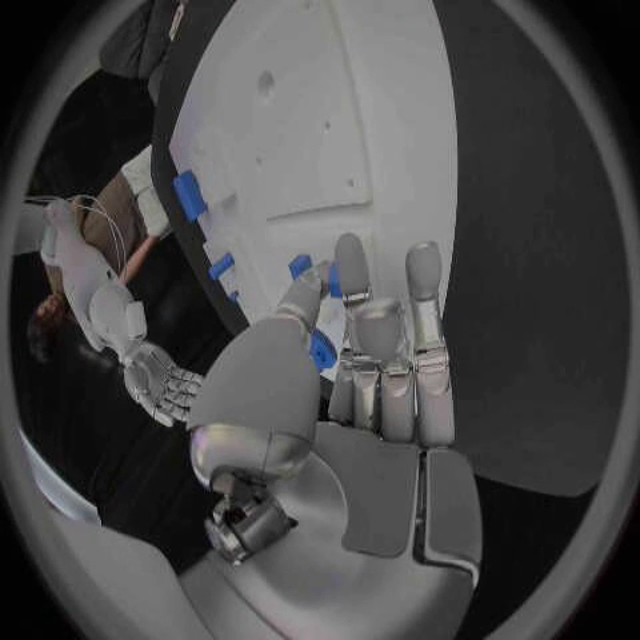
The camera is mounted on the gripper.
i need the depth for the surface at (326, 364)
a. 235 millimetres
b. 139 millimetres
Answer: a
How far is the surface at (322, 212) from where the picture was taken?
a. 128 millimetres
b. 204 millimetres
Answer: a
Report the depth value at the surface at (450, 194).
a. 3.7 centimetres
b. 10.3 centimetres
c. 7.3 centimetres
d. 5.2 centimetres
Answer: c
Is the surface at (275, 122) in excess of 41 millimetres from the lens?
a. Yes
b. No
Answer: a
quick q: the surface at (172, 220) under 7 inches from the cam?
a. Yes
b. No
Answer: b
